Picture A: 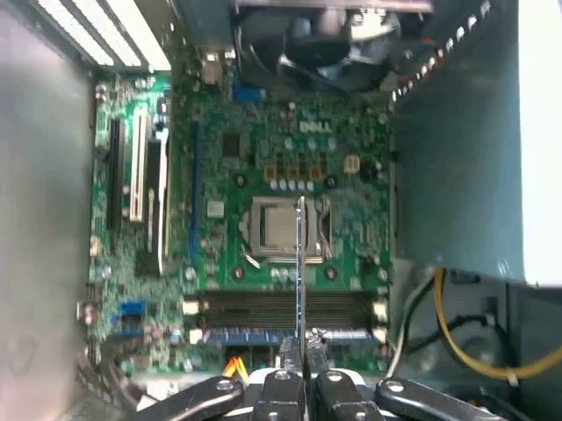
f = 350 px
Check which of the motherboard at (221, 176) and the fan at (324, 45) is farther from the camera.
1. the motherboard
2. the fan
1
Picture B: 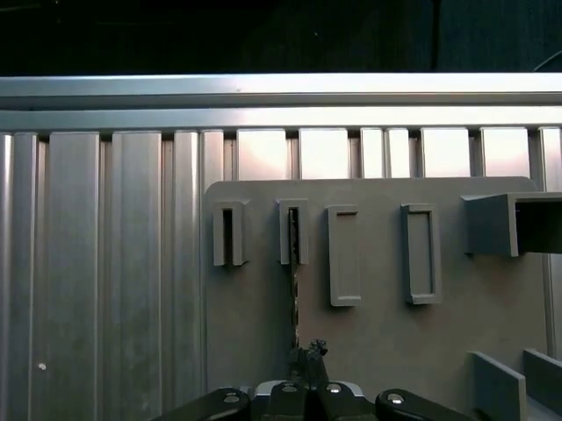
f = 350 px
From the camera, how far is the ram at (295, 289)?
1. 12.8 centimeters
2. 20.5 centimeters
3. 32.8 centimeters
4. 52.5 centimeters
2
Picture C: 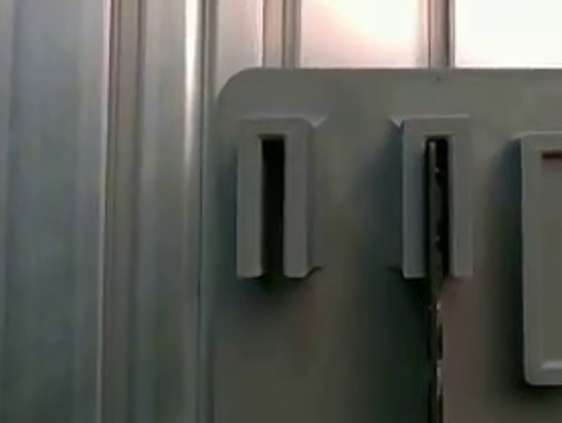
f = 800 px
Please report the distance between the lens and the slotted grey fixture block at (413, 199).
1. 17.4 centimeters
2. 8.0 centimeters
1
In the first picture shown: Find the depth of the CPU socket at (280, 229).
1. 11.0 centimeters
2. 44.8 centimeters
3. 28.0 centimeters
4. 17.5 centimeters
3
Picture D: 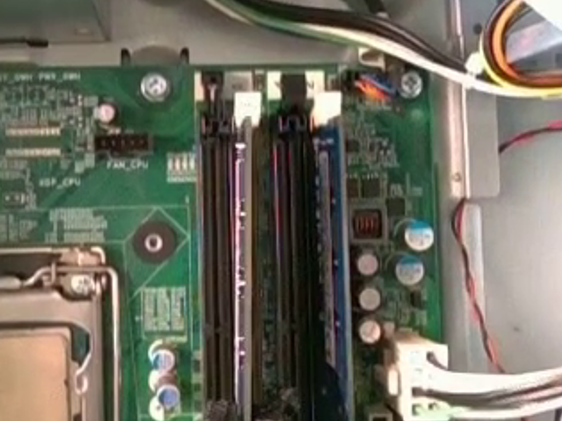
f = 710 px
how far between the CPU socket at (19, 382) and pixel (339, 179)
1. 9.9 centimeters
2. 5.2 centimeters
1
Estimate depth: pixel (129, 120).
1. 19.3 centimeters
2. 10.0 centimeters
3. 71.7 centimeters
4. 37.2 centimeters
1
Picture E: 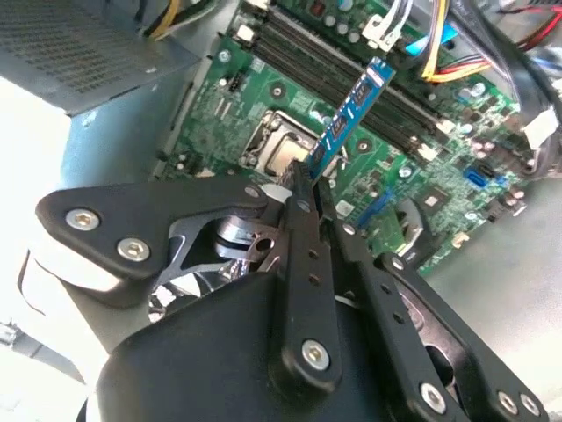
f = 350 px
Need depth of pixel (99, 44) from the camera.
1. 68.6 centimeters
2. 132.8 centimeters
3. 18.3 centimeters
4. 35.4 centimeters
3
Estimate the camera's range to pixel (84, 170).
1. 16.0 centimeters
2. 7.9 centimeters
1
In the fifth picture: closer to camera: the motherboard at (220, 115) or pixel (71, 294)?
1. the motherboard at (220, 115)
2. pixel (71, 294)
2
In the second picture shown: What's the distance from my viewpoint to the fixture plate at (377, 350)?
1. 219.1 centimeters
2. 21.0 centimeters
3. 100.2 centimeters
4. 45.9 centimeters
2
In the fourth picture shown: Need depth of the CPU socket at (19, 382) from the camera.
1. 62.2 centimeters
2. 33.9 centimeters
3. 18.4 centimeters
3
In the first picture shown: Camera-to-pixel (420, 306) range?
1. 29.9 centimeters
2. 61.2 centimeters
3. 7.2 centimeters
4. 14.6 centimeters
1
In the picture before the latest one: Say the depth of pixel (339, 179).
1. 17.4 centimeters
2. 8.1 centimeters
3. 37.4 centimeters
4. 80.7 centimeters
1
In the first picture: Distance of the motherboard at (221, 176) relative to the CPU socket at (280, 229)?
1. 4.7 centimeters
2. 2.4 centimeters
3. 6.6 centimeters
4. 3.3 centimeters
3
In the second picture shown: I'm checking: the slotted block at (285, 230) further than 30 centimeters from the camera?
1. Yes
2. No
2
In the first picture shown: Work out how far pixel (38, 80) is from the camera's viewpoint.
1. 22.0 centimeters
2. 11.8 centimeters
1
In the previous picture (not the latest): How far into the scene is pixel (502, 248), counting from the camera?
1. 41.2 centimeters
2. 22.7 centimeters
2
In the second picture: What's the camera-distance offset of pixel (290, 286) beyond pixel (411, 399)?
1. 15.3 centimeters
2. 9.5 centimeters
2
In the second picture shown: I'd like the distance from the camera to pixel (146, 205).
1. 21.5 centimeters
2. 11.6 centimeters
1
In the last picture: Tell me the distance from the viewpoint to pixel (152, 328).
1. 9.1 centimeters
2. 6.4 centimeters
2
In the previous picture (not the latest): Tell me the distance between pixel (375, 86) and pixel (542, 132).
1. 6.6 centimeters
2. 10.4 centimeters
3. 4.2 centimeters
1
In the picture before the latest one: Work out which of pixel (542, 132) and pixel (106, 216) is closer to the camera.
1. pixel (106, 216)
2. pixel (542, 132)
1
